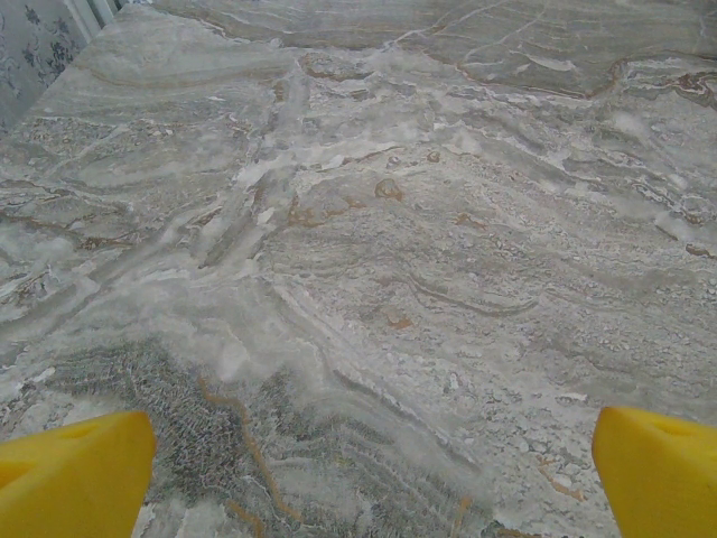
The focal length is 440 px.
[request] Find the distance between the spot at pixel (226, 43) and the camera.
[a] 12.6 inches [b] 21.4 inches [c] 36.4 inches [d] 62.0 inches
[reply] [a]
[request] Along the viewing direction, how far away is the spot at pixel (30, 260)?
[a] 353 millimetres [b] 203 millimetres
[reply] [b]
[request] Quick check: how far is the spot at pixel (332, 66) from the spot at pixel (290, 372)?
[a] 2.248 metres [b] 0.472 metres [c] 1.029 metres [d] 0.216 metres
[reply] [d]
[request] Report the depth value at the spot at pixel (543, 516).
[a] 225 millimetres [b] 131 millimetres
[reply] [b]
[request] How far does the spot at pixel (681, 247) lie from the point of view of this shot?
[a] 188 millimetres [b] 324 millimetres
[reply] [a]
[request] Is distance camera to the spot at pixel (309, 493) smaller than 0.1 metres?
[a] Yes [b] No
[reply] [b]
